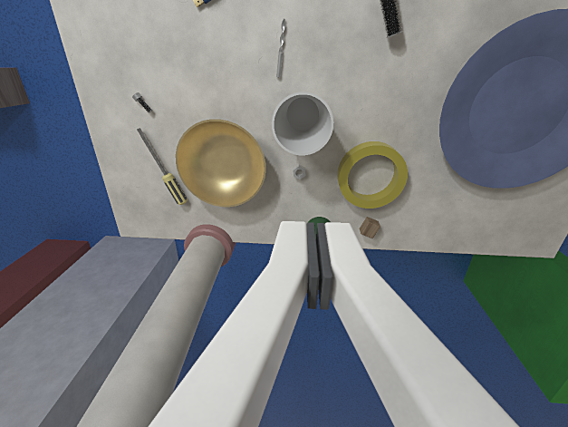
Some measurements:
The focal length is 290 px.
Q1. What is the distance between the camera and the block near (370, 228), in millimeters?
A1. Around 489 millimeters

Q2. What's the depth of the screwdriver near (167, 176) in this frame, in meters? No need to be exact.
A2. Around 0.47 meters

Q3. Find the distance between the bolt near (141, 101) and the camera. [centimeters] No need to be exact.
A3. Around 43 centimeters

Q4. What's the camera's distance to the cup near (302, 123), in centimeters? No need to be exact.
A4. Around 43 centimeters

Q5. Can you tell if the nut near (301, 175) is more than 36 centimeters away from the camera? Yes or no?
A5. Yes

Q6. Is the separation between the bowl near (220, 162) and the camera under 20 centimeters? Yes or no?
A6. No

